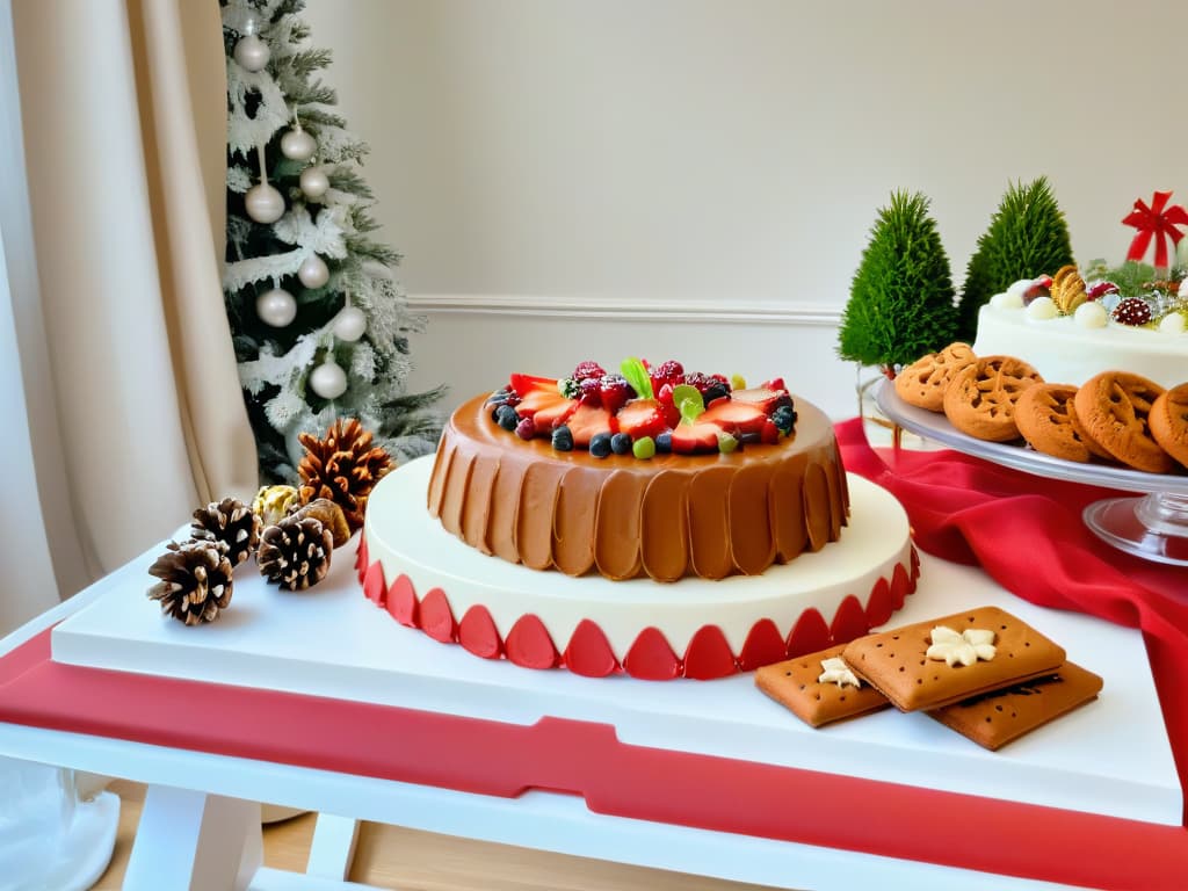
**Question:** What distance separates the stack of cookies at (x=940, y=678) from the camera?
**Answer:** About 759 millimeters.

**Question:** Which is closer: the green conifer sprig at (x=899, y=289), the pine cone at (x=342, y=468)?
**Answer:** The pine cone is closest.

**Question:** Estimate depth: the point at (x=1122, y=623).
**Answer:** Looks like 866 millimeters.

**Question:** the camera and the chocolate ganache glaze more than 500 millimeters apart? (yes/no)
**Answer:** yes

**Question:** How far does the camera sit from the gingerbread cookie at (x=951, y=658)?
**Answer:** Around 773 millimeters.

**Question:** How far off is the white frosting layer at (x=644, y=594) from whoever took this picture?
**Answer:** 820 millimeters.

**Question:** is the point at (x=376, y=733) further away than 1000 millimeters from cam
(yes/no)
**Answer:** no

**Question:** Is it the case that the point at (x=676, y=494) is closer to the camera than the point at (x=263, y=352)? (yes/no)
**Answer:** yes

